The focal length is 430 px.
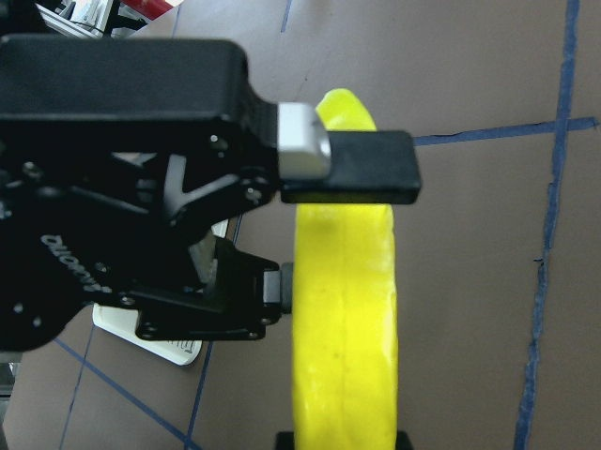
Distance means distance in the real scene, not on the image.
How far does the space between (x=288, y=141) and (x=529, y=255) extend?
29.2 cm

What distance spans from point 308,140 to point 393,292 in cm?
6.2

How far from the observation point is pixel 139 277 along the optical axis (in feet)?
0.539

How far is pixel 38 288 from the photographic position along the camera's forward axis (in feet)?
0.530

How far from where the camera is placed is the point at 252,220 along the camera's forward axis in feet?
1.949

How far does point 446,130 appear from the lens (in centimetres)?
42.0

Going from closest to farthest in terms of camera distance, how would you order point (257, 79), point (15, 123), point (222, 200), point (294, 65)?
point (15, 123)
point (222, 200)
point (294, 65)
point (257, 79)

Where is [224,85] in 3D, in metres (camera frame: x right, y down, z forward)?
(-0.019, -0.035, 0.110)

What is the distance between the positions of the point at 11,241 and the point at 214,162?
76 millimetres

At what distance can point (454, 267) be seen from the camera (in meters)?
0.380

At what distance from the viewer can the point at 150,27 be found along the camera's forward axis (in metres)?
1.064

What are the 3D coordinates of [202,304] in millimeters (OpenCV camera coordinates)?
(-41, 33, 179)

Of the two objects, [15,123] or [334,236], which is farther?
[334,236]

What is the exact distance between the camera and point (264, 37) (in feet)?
2.274

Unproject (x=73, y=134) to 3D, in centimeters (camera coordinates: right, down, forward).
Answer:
(-5.6, -2.2, 10.7)

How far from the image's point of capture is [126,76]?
4.31 inches

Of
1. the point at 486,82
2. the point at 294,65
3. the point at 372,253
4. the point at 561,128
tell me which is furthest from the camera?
the point at 294,65

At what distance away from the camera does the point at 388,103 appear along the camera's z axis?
479 mm

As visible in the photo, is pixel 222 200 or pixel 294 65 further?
pixel 294 65

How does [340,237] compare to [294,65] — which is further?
[294,65]

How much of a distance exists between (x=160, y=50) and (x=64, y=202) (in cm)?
5.3

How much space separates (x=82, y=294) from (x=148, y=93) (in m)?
0.099

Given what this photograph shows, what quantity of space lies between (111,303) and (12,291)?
0.034 metres
